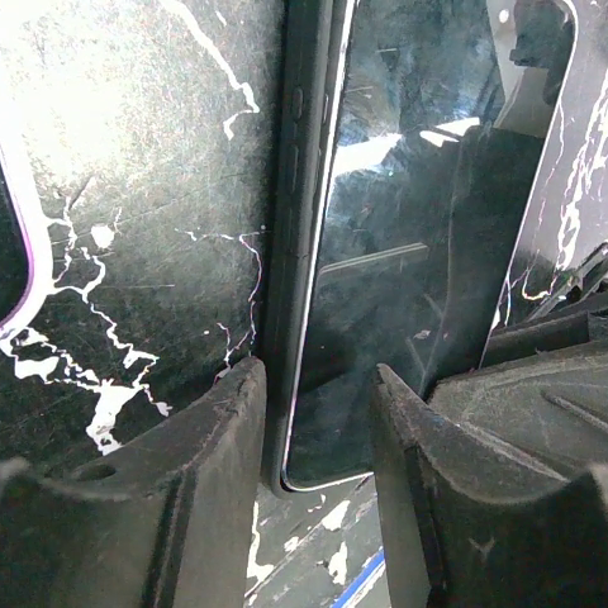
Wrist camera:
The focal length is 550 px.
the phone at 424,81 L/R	right
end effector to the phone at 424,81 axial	4 cm
